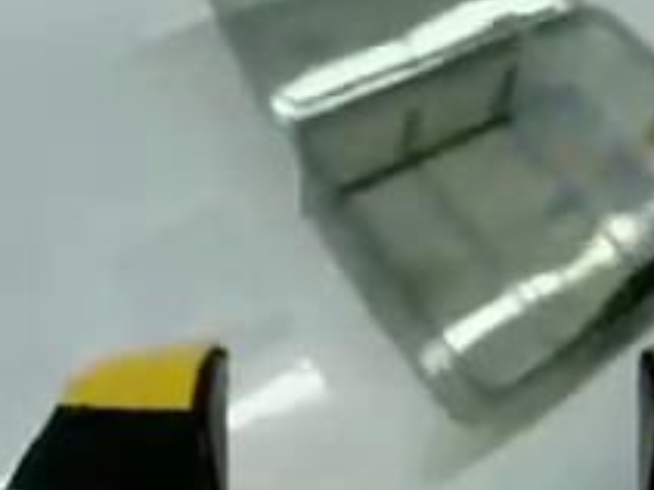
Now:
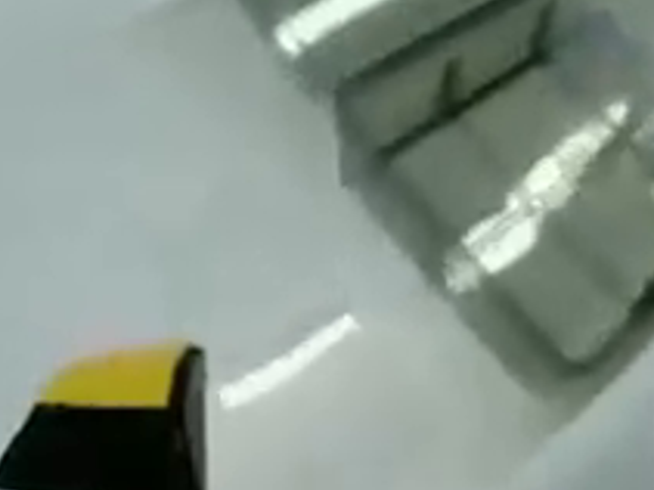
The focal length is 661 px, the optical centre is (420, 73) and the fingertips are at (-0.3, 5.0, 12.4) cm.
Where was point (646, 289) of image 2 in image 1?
[579, 335]
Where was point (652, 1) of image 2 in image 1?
[615, 75]
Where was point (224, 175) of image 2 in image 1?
[196, 198]
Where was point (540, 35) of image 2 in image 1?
[503, 98]
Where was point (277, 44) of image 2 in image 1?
[258, 85]
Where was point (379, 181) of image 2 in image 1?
[336, 215]
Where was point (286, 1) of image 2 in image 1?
[271, 46]
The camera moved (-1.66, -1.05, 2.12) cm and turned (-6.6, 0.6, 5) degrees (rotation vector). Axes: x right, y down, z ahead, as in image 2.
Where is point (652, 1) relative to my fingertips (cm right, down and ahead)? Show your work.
Match in image 1: (615, 75)
Lens distortion: too large to triangulate
Estimated depth ≈ 28.5 cm
Right of the camera ≈ 10.5 cm
Down from the camera ≈ -3.2 cm
From the fingertips = (right, down, depth) - fingertips = (10.5, -3.2, 28.5) - (-0.3, 5.0, 12.4) = (10.8, -8.2, 16.1) cm
Between the fingers? no
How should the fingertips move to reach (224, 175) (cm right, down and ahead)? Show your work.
Match in image 1: (196, 198)
Lens distortion: too large to triangulate
Estimated depth ≈ 23.9 cm
Right of the camera ≈ -7.4 cm
Down from the camera ≈ 3.8 cm
From the fingertips = (right, down, depth) - fingertips = (-7.4, 3.8, 23.9) - (-0.3, 5.0, 12.4) = (-7.1, -1.2, 11.5) cm
Between the fingers? no
